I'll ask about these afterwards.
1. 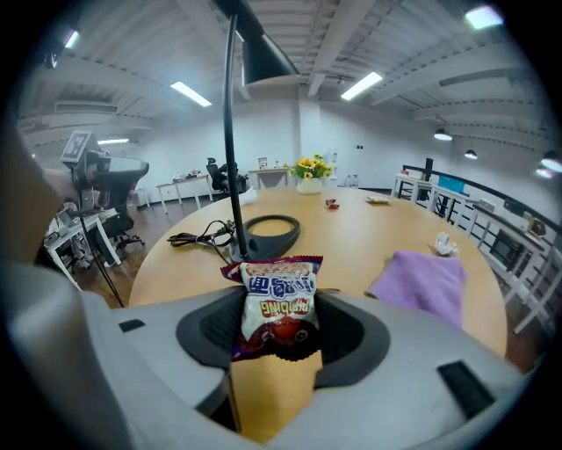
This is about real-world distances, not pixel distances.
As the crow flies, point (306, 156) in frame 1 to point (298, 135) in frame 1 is 2.1ft.
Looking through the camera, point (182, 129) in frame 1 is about 9.1ft away.
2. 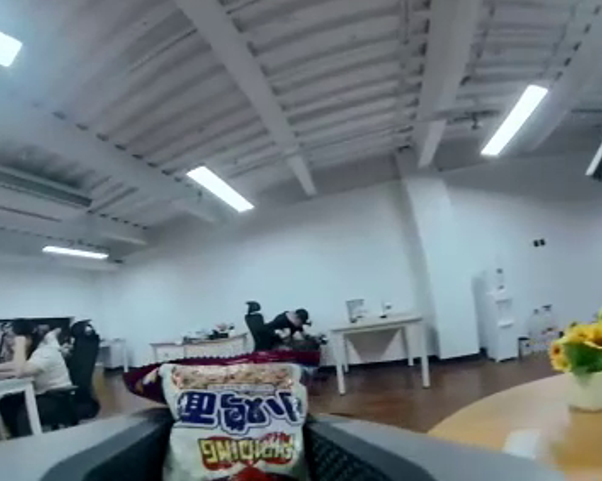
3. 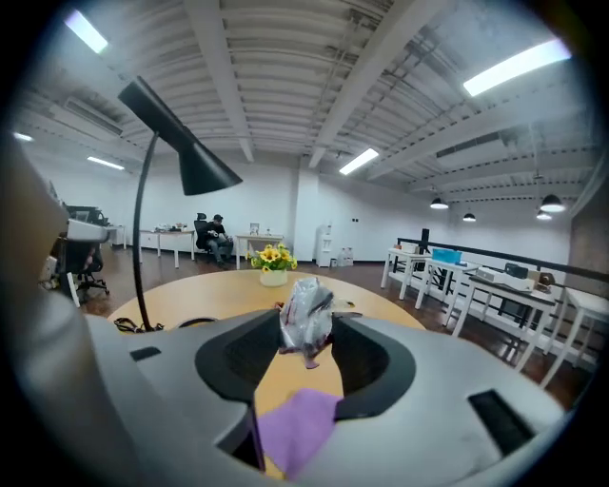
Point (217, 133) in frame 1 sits 9.7ft from the camera.
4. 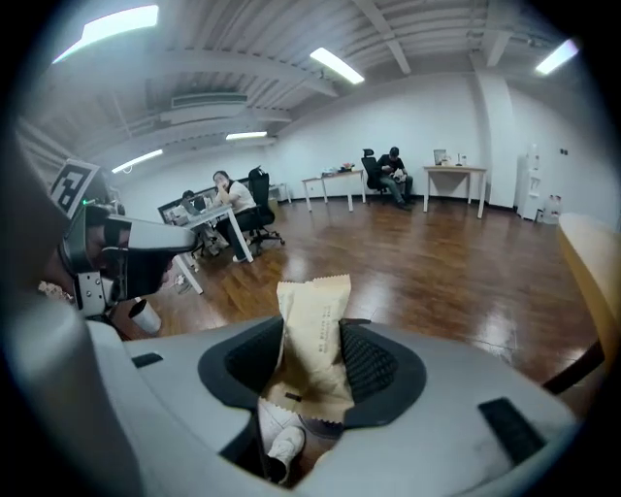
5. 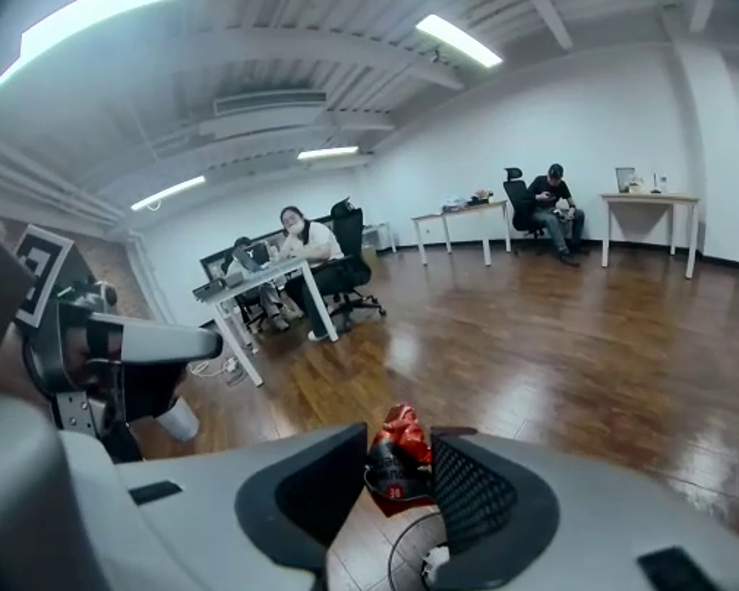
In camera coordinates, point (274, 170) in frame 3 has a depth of 11.4ft.
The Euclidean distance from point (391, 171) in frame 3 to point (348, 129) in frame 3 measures 7.4ft.
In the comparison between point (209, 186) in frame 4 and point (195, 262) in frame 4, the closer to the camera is point (195, 262) in frame 4.
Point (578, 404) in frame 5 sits 1.9ft from the camera.
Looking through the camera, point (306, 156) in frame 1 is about 10.6ft away.
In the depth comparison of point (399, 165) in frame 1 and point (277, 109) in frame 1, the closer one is point (277, 109) in frame 1.
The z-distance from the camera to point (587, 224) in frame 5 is 6.6ft.
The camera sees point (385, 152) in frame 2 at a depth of 12.0ft.
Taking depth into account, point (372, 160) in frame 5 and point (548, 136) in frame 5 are 12.0ft apart.
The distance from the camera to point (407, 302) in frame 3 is 6.1ft.
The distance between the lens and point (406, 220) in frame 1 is 1.1ft.
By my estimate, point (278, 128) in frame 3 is 7.8ft from the camera.
